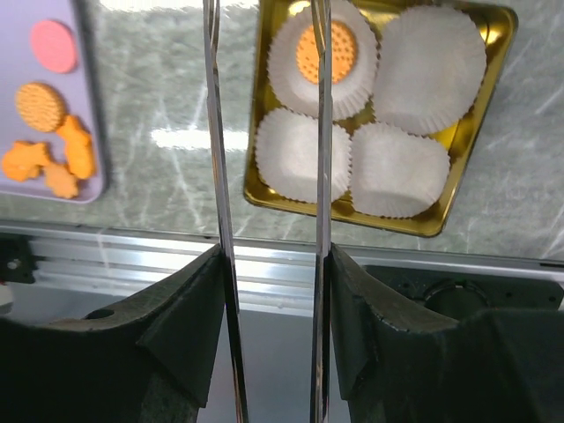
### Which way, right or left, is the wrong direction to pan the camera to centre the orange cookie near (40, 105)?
right

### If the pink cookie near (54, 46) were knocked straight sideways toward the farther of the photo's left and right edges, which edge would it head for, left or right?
right

